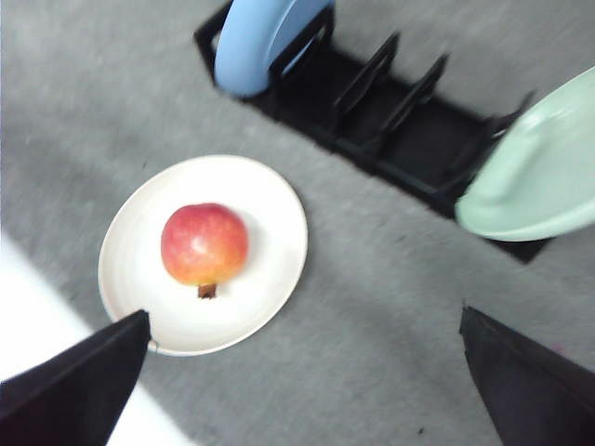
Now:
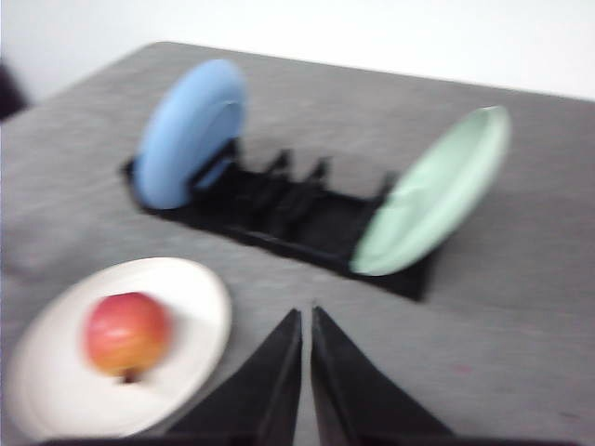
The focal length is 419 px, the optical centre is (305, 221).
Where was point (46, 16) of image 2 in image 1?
out of view
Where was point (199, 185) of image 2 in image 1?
[284, 71]
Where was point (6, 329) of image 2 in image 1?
[84, 208]
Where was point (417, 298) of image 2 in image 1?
[527, 260]
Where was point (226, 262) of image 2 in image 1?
[307, 171]
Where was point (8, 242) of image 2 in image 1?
[78, 105]
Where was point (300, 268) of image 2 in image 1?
[390, 193]
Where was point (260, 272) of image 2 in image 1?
[344, 190]
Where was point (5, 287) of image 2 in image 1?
[77, 158]
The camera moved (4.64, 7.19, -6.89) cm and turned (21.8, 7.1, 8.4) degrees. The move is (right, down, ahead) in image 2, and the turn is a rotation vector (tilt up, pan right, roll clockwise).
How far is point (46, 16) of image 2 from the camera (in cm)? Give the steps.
Match in image 1: out of view, so can't triangulate
Estimated depth ≈ 121.8 cm
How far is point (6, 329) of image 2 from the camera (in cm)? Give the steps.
Match in image 1: (84, 208)
Lens distortion: small
With the camera's turn undone = (84, 208) rotated by (-21.8, -7.1, -8.4) degrees = (3, 423)
Shift in y = 423 − 329 = 94 px
Pixels from centre = 423 − 221 = 202 px
Depth = (focal length × move down − pixels from centre × move ahead) / shift = (419 × 7.19 − 202 × (-6.89)) / 94 = (3012.61 − (-1391.78)) / 94 = 4404.39 / 94 = 46.9 cm
